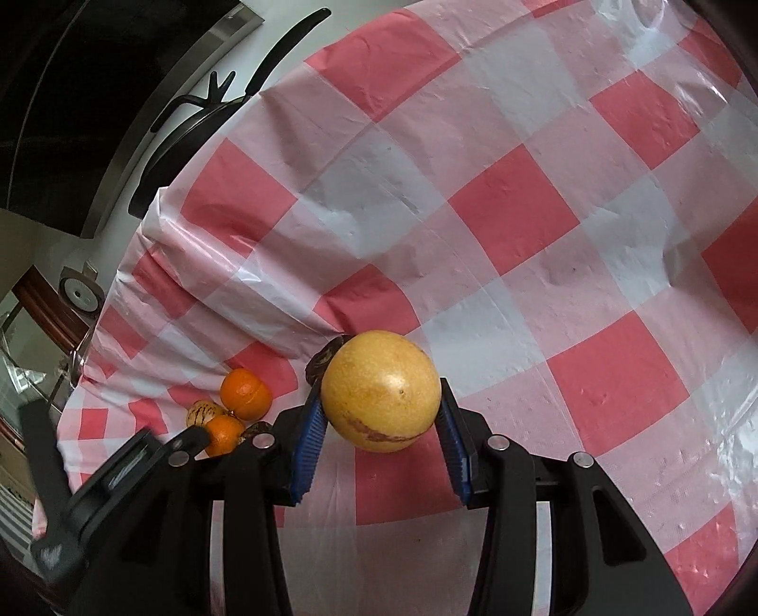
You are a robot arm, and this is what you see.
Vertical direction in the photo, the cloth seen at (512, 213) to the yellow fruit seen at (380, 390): down.
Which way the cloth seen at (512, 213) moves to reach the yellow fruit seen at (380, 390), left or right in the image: left.
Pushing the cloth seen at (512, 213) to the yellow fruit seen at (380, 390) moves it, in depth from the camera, closer
